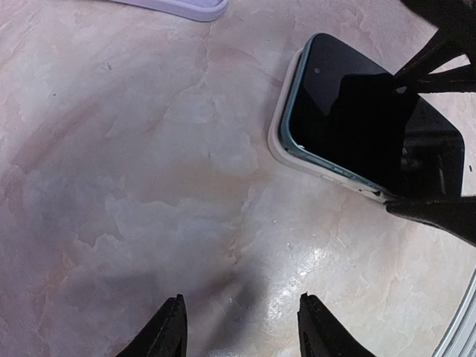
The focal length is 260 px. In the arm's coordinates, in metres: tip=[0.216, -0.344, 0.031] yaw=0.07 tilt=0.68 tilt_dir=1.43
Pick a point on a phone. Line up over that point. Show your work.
Phone: pixel (349, 126)
Where the gripper would land: (232, 294)
Offset right in the picture ≈ 0.056 m
Offset up in the picture ≈ 0.079 m
Picture right, in the arm's axes = (cos(yaw), sin(yaw)) = (cos(0.07), sin(0.07)) = (0.998, 0.070)
Picture up, in the arm's axes = (-sin(yaw), cos(yaw)) = (-0.070, 0.998)
Move = offset right × picture right + offset up × picture up = 0.056 × (0.998, 0.070) + 0.079 × (-0.070, 0.998) = (0.050, 0.083) m
Target = tip + move = (0.216, -0.344) + (0.050, 0.083) = (0.266, -0.261) m
Distance to move = √(0.050² + 0.083²) = 0.097 m
Lined up to begin with (within 0.02 m)? 0.097 ≥ 0.02, so no
